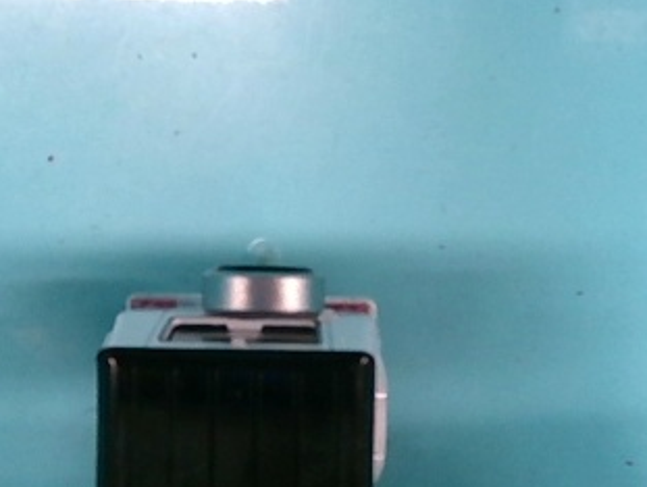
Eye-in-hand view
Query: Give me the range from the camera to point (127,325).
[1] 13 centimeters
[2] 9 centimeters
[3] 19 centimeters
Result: [1] 13 centimeters
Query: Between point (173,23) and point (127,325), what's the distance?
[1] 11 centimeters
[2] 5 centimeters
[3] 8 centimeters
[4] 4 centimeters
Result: [3] 8 centimeters
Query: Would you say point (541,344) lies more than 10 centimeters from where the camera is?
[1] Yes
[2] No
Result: [1] Yes
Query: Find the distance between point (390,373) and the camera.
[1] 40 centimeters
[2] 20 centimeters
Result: [2] 20 centimeters
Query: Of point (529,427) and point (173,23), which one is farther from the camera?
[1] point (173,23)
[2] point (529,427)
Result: [2] point (529,427)
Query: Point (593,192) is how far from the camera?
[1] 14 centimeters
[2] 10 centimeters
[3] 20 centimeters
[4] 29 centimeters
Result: [3] 20 centimeters
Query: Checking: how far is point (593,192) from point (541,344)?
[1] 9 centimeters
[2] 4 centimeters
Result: [2] 4 centimeters
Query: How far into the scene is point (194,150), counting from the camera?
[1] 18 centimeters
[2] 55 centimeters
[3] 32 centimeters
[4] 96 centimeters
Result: [1] 18 centimeters
